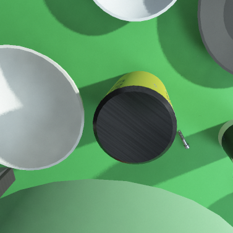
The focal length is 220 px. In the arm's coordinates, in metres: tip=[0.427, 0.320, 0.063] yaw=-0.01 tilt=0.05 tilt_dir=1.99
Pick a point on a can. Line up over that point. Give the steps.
Can: at (135, 119)
Where the gripper would land: (134, 116)
Error right in the image ≈ 0.000 m
Error up in the image ≈ -0.003 m
Image right, in the arm's axes = (cos(yaw), sin(yaw)) = (cos(-0.01), sin(-0.01)) = (1.000, -0.010)
Image up, in the arm's axes = (-sin(yaw), cos(yaw)) = (0.010, 1.000)
Move = error right · image right + error up · image up = 0.000 · (1.000, -0.010) + (-0.003) · (0.010, 1.000) = (0.000, -0.003) m
Target = tip + move = (0.427, 0.320) + (0.000, -0.003) = (0.427, 0.317) m
Length of the move = √(0.000² + (-0.003)²) = 0.003 m
Lined up to begin with (within 0.02 m)? 0.003 < 0.02, so yes
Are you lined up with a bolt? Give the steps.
Bolt: at (183, 139)
Where the gripper would land: (134, 116)
Error right in the image ≈ 0.060 m
Error up in the image ≈ -0.067 m
Image right, in the arm's axes = (cos(yaw), sin(yaw)) = (cos(-0.01), sin(-0.01)) = (1.000, -0.010)
Image up, in the arm's axes = (-sin(yaw), cos(yaw)) = (0.010, 1.000)
Move = error right · image right + error up · image up = 0.060 · (1.000, -0.010) + (-0.067) · (0.010, 1.000) = (0.059, -0.068) m
Target = tip + move = (0.427, 0.320) + (0.059, -0.068) = (0.486, 0.252) m
Length of the move = √(0.059² + (-0.068)²) = 0.090 m
Lined up (within 0.02 m)? 0.090 ≥ 0.02, so no
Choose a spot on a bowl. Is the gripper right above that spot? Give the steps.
Bowl: at (30, 109)
Where the gripper would land: (134, 116)
Error right in the image ≈ -0.149 m
Error up in the image ≈ -0.025 m (measured in the arm's xy plane; from this camera angle, the point appears above the landing spot)
Image right, in the arm's axes = (cos(yaw), sin(yaw)) = (cos(-0.01), sin(-0.01)) = (1.000, -0.010)
Image up, in the arm's axes = (-sin(yaw), cos(yaw)) = (0.010, 1.000)
Move = error right · image right + error up · image up = -0.149 · (1.000, -0.010) + (-0.025) · (0.010, 1.000) = (-0.149, -0.024) m
Target = tip + move = (0.427, 0.320) + (-0.149, -0.024) = (0.278, 0.296) m
Length of the move = √((-0.149)² + (-0.024)²) = 0.151 m
Lined up (within 0.02 m)? 0.151 ≥ 0.02, so no
